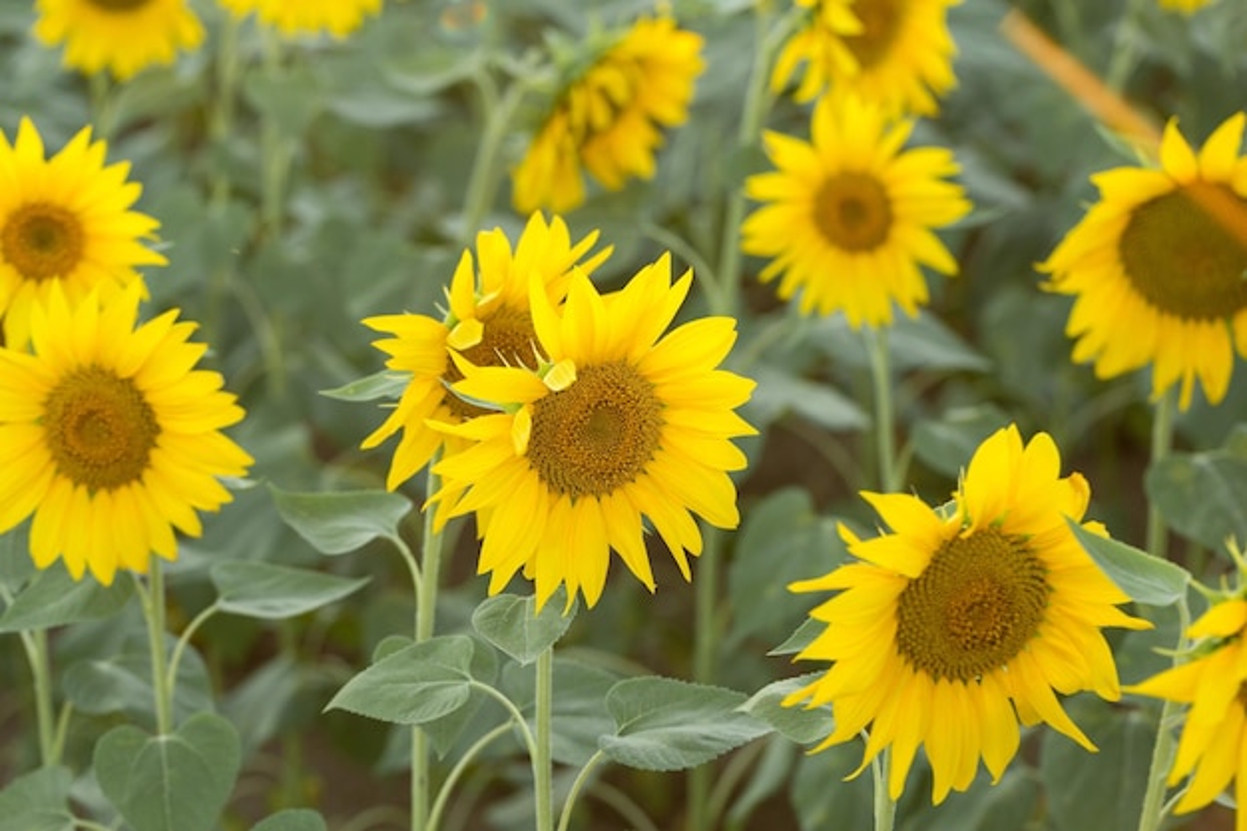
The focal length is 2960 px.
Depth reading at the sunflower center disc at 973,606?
4.4 feet
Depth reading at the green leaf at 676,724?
4.7 feet
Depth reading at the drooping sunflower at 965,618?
4.4 feet
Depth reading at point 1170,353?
5.7 feet
